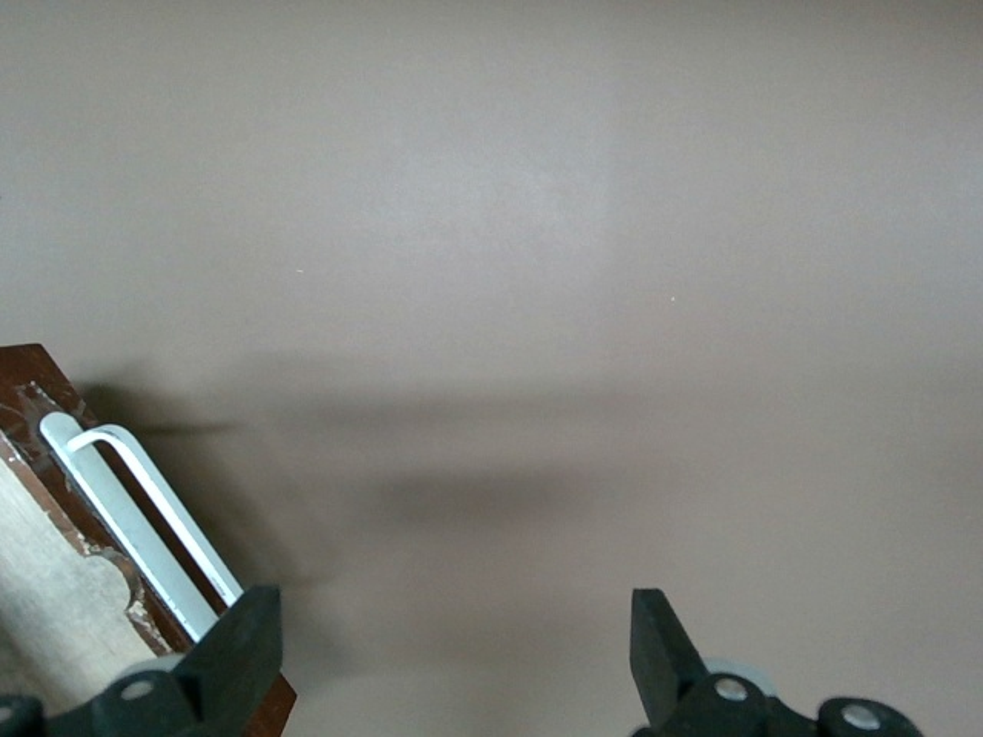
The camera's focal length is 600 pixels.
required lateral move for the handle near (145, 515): left
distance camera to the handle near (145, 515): 393 mm
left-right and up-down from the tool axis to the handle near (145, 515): left 220 mm and down 77 mm
